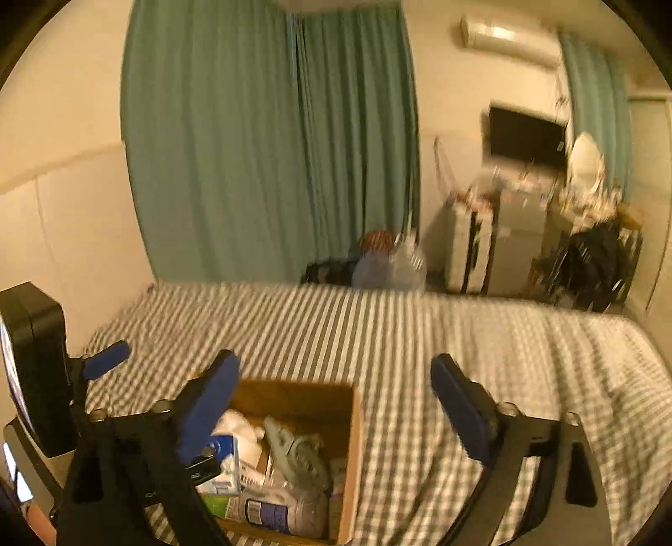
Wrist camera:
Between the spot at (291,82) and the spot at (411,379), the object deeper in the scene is the spot at (291,82).
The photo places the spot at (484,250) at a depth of five feet.
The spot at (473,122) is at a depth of five feet.
